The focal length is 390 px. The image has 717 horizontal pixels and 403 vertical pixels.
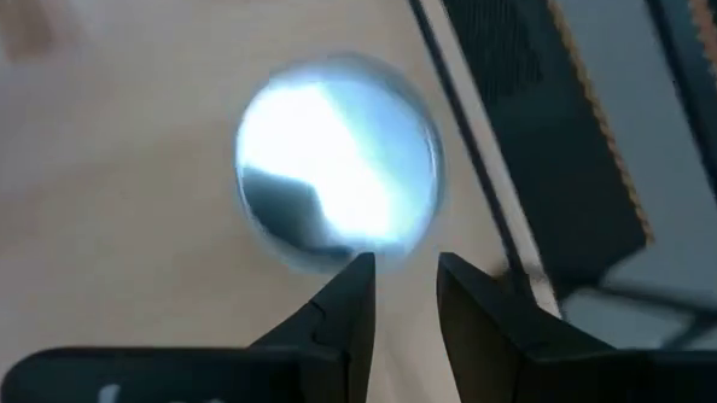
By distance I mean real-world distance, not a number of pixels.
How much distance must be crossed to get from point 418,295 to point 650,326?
147.4cm

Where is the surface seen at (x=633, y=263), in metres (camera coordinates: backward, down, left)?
(-1.352, 0.222, -0.979)

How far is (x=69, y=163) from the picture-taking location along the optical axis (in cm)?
19.0

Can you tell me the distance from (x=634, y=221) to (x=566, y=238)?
30.2 cm

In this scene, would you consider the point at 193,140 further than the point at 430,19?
No

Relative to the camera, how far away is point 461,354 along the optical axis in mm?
84

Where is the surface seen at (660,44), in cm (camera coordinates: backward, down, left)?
(-141.9, -59.1, -113.4)

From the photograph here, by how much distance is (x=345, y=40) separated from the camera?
22.1cm

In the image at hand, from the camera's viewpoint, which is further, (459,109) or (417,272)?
(459,109)

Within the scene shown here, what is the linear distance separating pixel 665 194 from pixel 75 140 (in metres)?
1.749

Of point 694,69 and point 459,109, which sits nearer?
point 459,109

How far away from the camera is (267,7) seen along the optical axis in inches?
8.37

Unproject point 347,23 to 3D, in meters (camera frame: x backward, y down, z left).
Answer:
(-0.222, -0.101, 0.006)

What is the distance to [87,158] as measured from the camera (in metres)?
0.192

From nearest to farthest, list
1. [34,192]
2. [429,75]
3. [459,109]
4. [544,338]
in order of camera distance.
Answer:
[544,338], [34,192], [429,75], [459,109]

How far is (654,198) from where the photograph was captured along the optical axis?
138.3 cm

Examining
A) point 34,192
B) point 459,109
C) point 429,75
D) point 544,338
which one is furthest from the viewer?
point 459,109

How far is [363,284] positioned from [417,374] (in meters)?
0.217

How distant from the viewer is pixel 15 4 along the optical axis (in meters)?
0.226

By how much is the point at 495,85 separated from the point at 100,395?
0.655 meters

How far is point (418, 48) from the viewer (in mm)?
230

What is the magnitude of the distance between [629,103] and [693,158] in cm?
35.2

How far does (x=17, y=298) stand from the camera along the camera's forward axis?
18.4 centimetres
